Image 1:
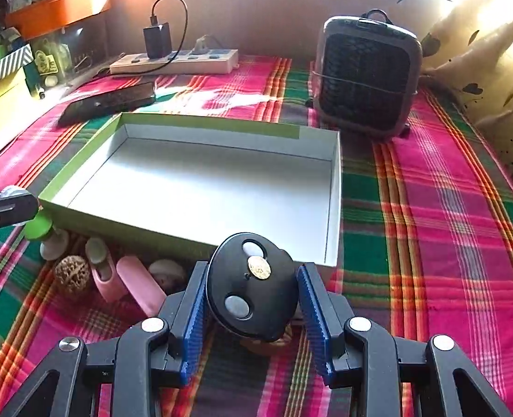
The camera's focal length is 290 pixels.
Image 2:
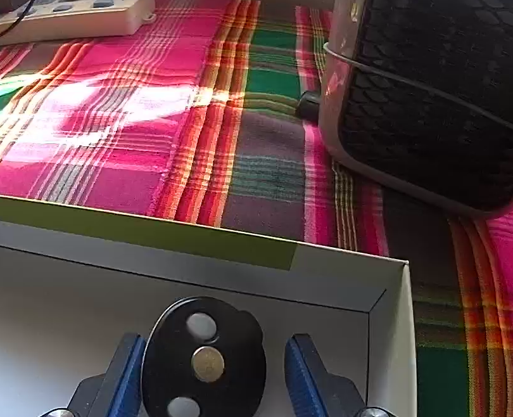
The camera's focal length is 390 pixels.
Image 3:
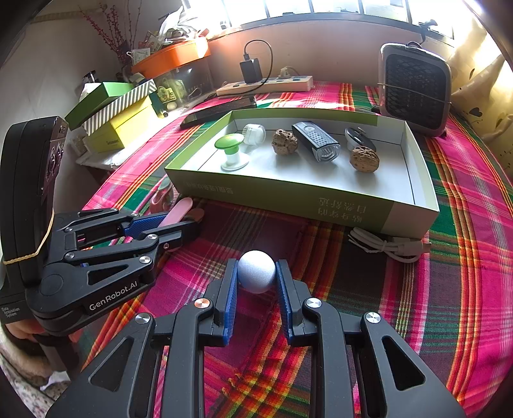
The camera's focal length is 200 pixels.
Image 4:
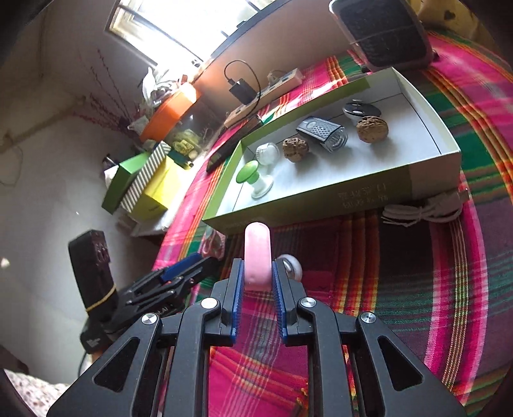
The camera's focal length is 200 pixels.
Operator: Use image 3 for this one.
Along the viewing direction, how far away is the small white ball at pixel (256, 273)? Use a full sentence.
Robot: The small white ball at pixel (256, 273) has a depth from the camera of 109 millimetres.
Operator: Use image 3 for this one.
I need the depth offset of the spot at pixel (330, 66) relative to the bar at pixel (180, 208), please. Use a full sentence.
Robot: From the viewpoint, the spot at pixel (330, 66) is farther than the bar at pixel (180, 208) by approximately 247 millimetres.
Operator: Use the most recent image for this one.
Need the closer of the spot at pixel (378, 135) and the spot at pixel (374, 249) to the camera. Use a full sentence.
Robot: Of the spot at pixel (378, 135) and the spot at pixel (374, 249), nearest the camera position is the spot at pixel (374, 249).
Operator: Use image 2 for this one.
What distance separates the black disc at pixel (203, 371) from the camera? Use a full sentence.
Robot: The camera is separated from the black disc at pixel (203, 371) by 104 millimetres.
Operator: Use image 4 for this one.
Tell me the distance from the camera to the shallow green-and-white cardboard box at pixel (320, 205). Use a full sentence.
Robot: From where the picture was taken, the shallow green-and-white cardboard box at pixel (320, 205) is about 136 millimetres away.
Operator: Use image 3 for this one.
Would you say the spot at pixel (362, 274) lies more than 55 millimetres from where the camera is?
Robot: yes
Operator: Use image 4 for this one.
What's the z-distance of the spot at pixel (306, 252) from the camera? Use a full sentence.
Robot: The depth of the spot at pixel (306, 252) is 150 millimetres.
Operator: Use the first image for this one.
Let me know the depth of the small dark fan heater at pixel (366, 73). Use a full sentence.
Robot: The camera's distance to the small dark fan heater at pixel (366, 73) comes out to 264 millimetres.
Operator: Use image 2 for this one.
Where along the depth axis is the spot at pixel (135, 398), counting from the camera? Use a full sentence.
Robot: The distance from the camera to the spot at pixel (135, 398) is 92 millimetres.
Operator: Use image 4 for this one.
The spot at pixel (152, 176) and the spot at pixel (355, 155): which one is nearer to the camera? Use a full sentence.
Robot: Of the spot at pixel (152, 176) and the spot at pixel (355, 155), nearest the camera position is the spot at pixel (355, 155).
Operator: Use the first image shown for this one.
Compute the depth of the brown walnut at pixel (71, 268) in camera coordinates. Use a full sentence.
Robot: The brown walnut at pixel (71, 268) has a depth from the camera of 166 millimetres.
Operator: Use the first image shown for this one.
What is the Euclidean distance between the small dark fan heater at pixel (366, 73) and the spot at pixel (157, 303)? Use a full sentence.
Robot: The 3D distance between the small dark fan heater at pixel (366, 73) and the spot at pixel (157, 303) comes to 287 millimetres.
